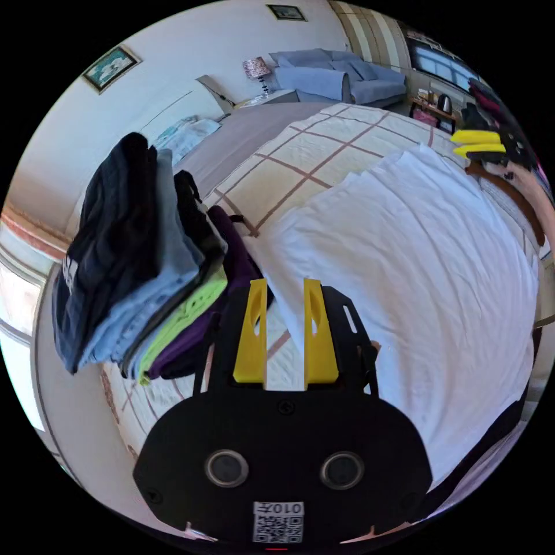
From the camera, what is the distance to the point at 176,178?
184 mm

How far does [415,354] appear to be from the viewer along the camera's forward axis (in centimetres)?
13.2

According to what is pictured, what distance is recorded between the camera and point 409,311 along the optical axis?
0.148m

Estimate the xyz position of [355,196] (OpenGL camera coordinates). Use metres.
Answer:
(0.118, 0.135, -0.215)

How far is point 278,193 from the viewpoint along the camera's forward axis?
0.294 metres

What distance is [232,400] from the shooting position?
0.048 metres

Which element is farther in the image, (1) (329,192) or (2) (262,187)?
(2) (262,187)

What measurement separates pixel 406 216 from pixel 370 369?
0.230 meters

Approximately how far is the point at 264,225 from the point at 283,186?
0.330 ft

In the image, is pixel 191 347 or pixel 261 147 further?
pixel 261 147

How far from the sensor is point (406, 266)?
0.537 feet

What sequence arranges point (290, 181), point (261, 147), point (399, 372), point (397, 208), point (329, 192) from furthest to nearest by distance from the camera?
1. point (261, 147)
2. point (290, 181)
3. point (329, 192)
4. point (397, 208)
5. point (399, 372)

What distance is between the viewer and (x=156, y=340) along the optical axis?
0.187 m

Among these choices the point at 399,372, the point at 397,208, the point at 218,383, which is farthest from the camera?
the point at 397,208

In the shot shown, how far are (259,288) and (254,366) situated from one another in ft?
0.182

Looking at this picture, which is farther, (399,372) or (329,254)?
(329,254)

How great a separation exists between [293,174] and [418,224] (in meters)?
0.258

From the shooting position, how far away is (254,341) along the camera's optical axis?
0.075 metres

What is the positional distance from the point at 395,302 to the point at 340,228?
0.120m

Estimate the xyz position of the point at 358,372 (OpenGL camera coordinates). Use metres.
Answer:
(0.035, -0.040, -0.060)

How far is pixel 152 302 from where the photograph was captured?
12.9 centimetres

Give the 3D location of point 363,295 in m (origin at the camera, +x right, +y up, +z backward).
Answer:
(0.097, -0.015, -0.172)

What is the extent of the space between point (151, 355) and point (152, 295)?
15.6cm
